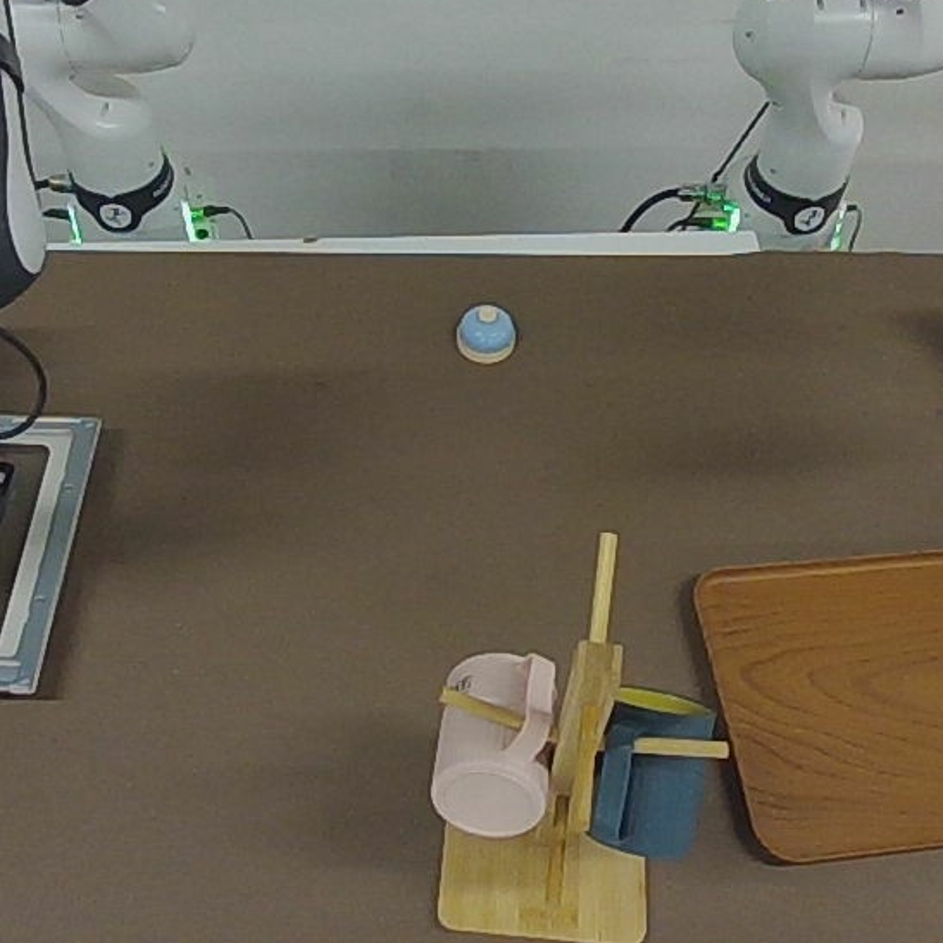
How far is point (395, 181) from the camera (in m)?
1.942
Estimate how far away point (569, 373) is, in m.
1.141
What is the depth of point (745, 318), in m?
1.194
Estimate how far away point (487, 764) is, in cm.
67.9
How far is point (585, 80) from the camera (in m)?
1.782
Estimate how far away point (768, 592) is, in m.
0.982
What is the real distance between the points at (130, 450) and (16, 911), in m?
0.439
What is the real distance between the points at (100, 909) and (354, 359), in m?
0.586
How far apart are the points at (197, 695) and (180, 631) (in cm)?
6.6
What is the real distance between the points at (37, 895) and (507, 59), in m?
1.425
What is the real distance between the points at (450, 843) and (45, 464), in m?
0.530
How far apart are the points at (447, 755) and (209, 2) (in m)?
1.353
